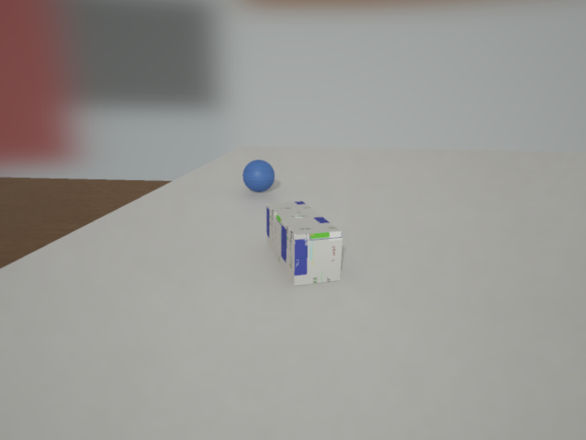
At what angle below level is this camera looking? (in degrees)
17
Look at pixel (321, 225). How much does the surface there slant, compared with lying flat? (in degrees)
0
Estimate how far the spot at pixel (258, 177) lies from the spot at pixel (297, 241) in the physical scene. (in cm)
26
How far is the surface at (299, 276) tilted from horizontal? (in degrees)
90
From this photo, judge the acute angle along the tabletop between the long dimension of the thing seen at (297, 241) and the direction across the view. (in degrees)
74
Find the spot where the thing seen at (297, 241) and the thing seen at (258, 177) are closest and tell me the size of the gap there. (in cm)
18
